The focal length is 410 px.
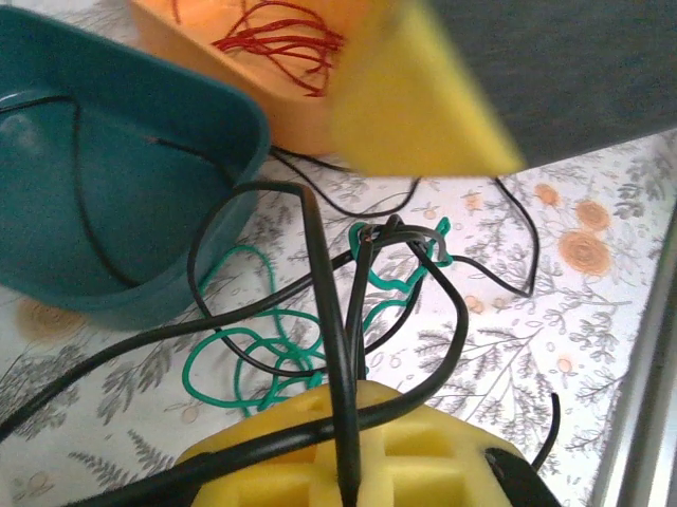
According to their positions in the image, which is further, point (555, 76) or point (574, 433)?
point (574, 433)

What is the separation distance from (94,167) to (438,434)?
30.8 cm

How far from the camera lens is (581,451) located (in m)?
0.235

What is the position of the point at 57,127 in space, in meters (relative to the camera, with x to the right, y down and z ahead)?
(-0.213, -0.095, 0.305)

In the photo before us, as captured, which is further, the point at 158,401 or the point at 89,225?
the point at 89,225

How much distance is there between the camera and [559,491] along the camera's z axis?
0.730 feet

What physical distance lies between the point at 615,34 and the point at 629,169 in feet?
1.221

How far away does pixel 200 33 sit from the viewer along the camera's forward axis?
376 millimetres

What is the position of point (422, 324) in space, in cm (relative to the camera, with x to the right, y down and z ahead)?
(5.1, 4.5, 26.3)

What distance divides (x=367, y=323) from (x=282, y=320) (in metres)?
0.052

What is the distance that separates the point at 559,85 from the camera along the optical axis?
6.4cm

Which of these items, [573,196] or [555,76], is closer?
[555,76]

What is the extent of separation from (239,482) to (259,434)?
11mm

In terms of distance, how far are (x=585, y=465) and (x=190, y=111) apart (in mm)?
329

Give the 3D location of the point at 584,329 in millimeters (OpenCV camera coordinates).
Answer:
(163, 50, 275)

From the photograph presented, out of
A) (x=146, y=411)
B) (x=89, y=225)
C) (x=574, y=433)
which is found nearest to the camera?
(x=146, y=411)

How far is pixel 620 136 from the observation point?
68 millimetres

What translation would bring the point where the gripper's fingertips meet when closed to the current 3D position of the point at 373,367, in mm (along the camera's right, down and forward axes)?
(17, 33, 152)

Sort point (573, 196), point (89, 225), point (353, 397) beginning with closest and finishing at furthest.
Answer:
point (353, 397) < point (89, 225) < point (573, 196)

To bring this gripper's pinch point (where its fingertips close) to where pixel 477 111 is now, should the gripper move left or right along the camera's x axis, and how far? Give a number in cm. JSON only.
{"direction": "right", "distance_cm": 2.0}

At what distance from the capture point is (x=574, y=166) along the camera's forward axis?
1.163ft

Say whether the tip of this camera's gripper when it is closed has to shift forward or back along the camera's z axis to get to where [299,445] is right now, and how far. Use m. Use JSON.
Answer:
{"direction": "back", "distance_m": 0.030}

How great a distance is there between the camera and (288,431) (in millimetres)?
64

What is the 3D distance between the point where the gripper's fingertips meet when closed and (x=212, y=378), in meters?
0.161

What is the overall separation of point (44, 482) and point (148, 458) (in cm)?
4.7

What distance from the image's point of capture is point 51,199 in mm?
274

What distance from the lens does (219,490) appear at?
56 millimetres
